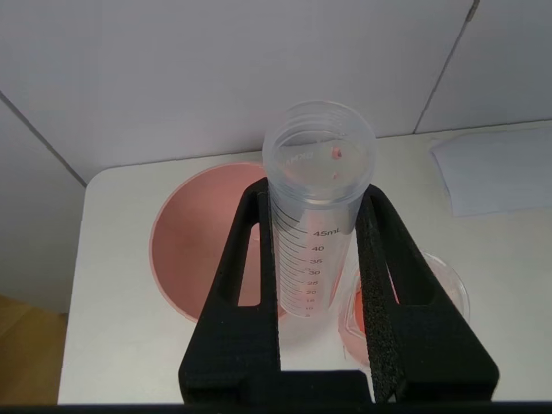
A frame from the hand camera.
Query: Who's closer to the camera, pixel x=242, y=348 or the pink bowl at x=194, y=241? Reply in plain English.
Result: Closer: pixel x=242, y=348
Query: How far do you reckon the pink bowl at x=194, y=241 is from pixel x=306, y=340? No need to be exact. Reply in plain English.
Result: The distance is about 141 mm.
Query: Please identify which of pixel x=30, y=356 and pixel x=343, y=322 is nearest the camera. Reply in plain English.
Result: Pixel x=343, y=322, by the look of it.
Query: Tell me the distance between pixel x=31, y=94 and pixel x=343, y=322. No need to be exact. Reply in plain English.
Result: approx 342 mm
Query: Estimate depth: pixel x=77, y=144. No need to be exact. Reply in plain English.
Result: It's roughly 385 mm from the lens.
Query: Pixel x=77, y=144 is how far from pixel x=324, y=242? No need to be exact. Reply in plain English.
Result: 352 mm or so.
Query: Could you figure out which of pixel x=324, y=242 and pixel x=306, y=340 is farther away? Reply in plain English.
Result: Pixel x=306, y=340 is further away.
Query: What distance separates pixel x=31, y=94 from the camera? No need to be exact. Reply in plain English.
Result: I'd estimate 319 mm.
